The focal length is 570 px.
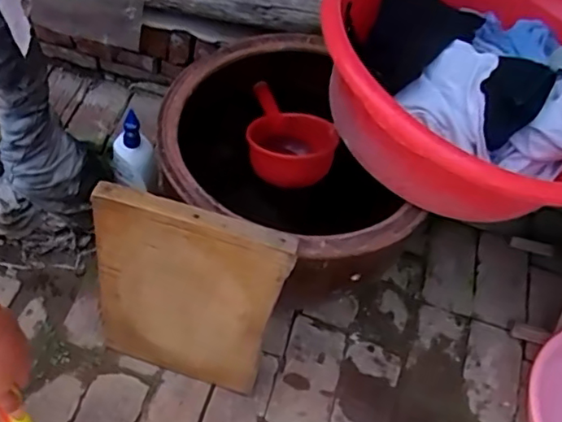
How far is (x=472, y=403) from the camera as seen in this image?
129.4 cm

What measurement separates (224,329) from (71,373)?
38.3 centimetres

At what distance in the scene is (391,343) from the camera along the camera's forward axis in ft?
4.324

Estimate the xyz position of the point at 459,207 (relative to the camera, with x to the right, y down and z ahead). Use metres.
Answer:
(0.260, -0.006, 0.887)

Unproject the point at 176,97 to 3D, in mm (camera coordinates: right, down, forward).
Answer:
(-192, -207, 1018)

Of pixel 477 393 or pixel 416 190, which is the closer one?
pixel 416 190

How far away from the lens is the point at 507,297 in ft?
4.709

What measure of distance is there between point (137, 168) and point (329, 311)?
1.758 ft

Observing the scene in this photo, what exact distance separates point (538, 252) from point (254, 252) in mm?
944

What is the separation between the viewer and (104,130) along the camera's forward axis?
4.916 feet

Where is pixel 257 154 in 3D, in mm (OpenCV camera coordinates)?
(-47, -106, 1074)

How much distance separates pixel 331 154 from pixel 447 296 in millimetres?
541

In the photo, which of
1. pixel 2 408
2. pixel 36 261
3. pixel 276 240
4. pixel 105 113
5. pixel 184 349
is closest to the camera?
pixel 2 408

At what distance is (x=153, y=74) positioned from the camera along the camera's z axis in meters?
1.545

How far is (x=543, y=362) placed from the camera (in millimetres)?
1321

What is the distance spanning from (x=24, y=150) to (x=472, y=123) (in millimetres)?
807

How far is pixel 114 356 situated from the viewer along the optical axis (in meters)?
1.197

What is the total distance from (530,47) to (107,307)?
0.881m

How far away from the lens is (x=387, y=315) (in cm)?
135.2

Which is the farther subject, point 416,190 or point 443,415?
point 443,415

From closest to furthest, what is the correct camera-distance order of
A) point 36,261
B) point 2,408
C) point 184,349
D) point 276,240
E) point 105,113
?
point 2,408 < point 276,240 < point 184,349 < point 36,261 < point 105,113

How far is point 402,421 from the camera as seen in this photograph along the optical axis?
1242 mm
